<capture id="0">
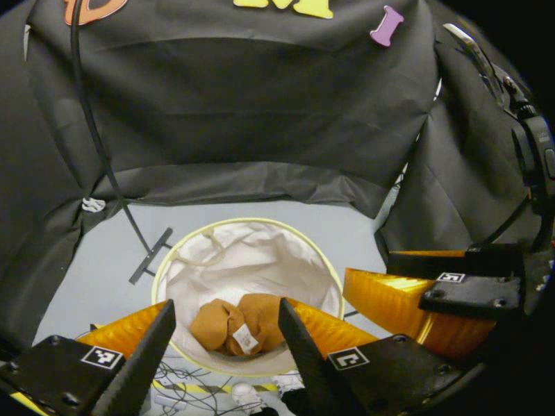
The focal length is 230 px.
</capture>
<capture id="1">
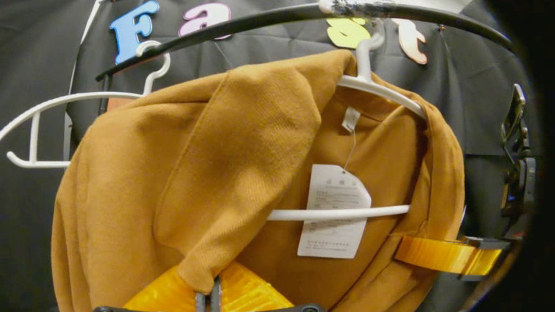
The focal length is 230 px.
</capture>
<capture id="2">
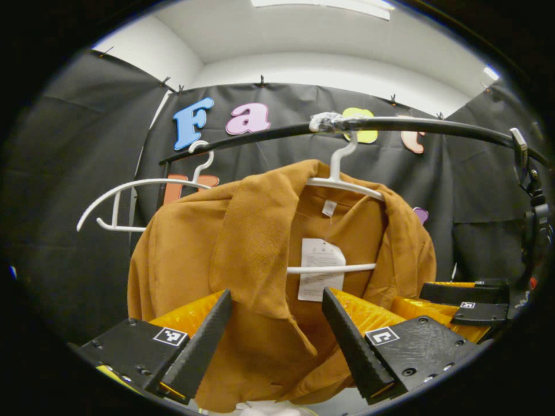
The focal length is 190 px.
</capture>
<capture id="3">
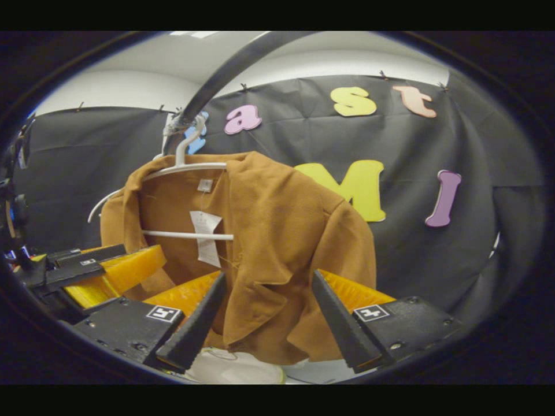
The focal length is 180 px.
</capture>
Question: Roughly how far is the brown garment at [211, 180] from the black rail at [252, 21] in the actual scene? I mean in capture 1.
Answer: 16.0 cm or so.

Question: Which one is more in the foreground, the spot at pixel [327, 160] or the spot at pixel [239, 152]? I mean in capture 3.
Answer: That's the spot at pixel [327, 160].

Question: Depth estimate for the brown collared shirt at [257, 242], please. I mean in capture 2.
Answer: Somewhere near 13.3 cm.

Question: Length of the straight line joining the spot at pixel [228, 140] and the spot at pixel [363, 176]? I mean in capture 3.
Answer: Approximately 65.2 cm.

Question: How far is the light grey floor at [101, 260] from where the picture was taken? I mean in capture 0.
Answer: That's 71.8 cm.

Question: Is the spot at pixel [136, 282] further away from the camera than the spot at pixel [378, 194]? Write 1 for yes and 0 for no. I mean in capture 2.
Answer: 0

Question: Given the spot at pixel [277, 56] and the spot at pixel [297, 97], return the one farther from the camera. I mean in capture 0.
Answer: That would be the spot at pixel [297, 97].

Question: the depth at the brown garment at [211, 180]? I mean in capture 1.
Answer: The depth is 9.8 cm.

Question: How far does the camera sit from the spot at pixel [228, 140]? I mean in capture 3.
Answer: That's 79.8 cm.

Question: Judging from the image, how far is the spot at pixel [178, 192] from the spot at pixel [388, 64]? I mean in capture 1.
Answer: The distance is about 85.5 cm.

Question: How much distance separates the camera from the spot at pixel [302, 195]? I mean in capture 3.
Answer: 15.5 cm, roughly.

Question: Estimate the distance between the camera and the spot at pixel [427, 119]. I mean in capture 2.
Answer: Looks like 11.9 cm.

